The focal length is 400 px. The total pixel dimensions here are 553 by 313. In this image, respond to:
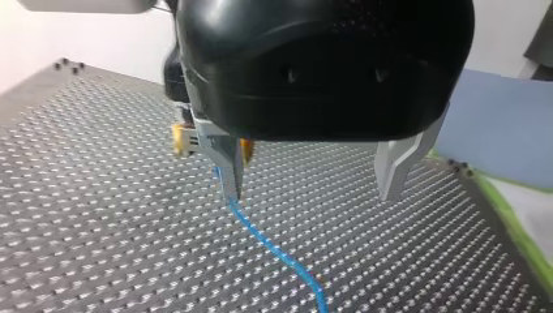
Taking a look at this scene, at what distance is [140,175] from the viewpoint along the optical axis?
504 mm

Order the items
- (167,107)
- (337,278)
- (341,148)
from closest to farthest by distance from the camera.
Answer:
(337,278), (167,107), (341,148)

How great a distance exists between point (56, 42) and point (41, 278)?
3.388 ft

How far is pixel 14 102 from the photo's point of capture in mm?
566

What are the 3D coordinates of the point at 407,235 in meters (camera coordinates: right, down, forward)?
(0.180, 0.099, 0.559)

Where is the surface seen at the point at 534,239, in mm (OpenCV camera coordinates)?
(416, 121, 650)

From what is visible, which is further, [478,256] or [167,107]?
[167,107]

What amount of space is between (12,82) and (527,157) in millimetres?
1480

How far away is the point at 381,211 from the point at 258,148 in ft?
0.71

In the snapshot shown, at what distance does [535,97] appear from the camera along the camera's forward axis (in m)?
1.02

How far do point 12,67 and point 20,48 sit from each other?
0.249 feet

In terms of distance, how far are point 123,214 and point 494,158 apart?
79.6 cm

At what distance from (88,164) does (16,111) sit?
6.04 inches

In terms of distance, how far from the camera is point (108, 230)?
0.41 m

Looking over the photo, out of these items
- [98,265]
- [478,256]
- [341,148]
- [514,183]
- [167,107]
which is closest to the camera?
[98,265]

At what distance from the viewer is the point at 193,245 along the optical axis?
1.404 feet

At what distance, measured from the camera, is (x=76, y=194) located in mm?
443

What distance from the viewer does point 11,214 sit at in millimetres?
398

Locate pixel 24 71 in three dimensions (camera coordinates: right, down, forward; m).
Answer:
(-0.793, -0.292, 1.234)

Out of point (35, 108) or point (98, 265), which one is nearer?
point (98, 265)

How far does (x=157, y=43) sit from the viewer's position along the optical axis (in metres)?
1.04

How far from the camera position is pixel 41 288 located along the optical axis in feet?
1.11

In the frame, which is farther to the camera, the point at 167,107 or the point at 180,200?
the point at 167,107
